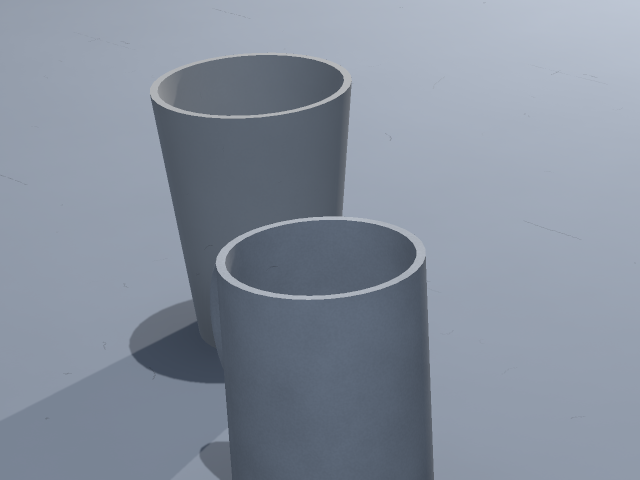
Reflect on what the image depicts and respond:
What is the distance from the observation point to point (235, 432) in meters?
0.728

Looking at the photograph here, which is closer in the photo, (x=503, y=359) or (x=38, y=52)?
(x=503, y=359)

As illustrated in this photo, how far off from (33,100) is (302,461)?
1.648 feet

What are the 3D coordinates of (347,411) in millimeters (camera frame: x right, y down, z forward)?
(9, 54, 704)

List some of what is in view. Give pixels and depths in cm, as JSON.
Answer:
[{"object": "mug", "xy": [325, 351], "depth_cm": 69.5}]

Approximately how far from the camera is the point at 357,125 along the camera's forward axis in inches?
43.62

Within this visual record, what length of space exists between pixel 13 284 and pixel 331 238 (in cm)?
23.8

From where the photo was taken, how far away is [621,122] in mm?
1092

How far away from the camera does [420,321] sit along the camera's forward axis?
71.4 cm

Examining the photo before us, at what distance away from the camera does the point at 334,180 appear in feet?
2.794

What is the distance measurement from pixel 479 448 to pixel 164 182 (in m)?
0.307

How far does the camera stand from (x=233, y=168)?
32.66 inches

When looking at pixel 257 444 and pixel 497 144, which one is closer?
pixel 257 444

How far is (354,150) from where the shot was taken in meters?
1.075

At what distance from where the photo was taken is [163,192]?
1037 mm

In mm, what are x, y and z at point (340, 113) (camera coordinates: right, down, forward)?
(8, -48, 842)

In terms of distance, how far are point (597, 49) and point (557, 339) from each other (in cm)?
36.4

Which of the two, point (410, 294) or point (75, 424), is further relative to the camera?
point (75, 424)
